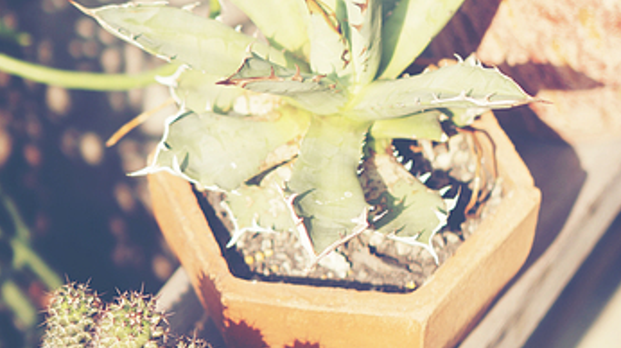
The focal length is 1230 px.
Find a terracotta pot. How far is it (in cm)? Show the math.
Location: (347, 318)
Edges: (210, 314), (519, 268)
Size in pixels = sqrt((519 - 210)**2 + (314 - 268)**2) = 312 px
Real size ~ 10.1 cm
Depth = focal length * real size / size in pixels = 1230 * 10.1 / 312 = 39.8 cm
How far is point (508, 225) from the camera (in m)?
0.404
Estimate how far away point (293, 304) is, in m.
0.383
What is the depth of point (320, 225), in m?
0.364
